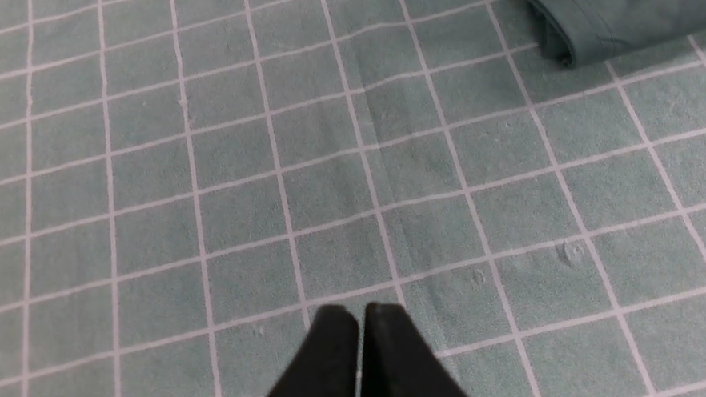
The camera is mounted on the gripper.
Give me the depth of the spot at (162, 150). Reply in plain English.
41.4 cm, roughly.
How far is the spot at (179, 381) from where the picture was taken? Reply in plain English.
That's 35.0 cm.
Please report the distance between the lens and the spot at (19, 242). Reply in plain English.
40.0 cm.
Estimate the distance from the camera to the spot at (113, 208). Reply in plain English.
It's roughly 40.1 cm from the lens.
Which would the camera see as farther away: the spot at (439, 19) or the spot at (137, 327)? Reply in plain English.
the spot at (439, 19)
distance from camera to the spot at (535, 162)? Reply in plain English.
Roughly 37.8 cm.
